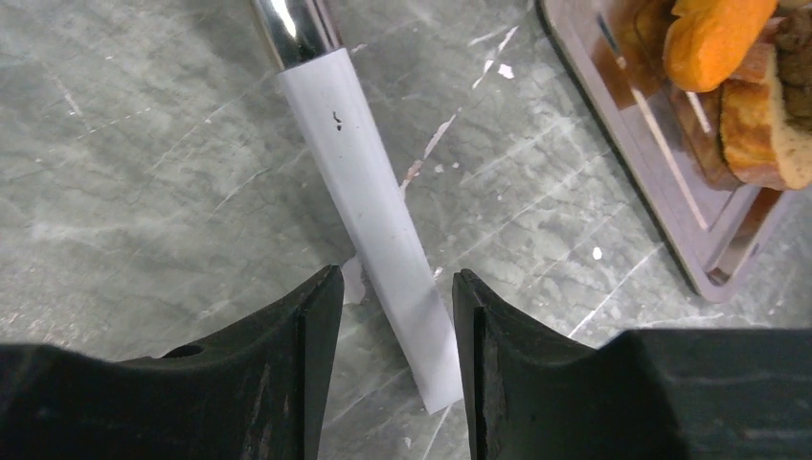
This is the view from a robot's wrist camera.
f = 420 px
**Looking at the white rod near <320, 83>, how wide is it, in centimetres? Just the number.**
2.2

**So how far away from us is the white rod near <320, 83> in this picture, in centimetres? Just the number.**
12.4

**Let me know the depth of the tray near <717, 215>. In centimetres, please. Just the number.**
28.6

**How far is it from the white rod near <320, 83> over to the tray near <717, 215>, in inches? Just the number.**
11.5

